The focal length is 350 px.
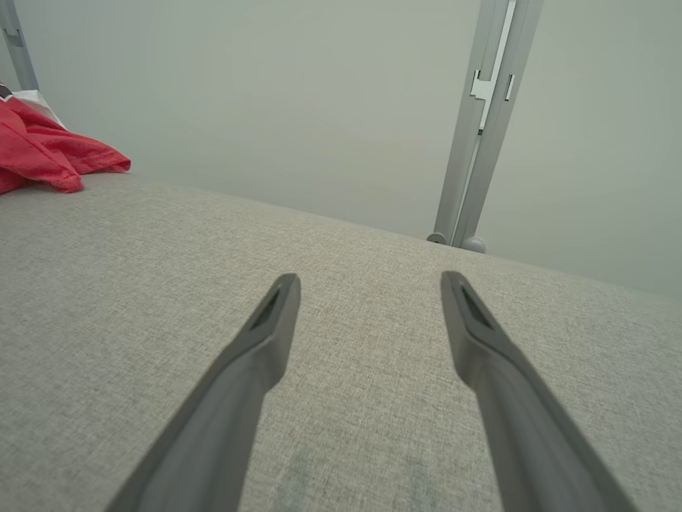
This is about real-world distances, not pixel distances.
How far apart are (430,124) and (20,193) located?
521 millimetres

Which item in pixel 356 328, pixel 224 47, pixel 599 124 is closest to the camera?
pixel 356 328

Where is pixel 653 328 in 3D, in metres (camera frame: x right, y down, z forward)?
(0.231, 0.054, 0.242)

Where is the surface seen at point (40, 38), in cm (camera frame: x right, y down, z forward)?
(-65.0, -47.0, 74.7)

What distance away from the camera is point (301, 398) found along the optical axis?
0.558 ft

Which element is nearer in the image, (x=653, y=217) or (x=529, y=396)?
(x=529, y=396)

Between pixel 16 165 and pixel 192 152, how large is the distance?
42.1 cm

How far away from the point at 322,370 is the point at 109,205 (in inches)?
11.25

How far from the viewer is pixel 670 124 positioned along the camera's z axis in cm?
42.9

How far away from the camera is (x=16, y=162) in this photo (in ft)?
1.109

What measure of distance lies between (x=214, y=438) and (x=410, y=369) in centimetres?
14.3

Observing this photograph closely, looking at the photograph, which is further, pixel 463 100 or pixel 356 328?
pixel 463 100

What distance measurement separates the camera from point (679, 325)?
0.818 ft

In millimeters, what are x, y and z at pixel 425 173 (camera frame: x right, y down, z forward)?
(143, -137, 581)

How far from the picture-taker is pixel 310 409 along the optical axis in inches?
6.52

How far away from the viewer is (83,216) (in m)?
0.317

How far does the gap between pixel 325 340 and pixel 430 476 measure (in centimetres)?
8.8

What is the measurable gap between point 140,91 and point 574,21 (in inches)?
30.12

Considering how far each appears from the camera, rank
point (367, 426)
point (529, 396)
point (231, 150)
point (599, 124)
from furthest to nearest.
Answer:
point (231, 150), point (599, 124), point (367, 426), point (529, 396)

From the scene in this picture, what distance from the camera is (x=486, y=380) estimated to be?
74mm

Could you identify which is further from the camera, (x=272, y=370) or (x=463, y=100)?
(x=463, y=100)

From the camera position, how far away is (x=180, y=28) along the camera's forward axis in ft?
2.037

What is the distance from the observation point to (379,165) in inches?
23.74
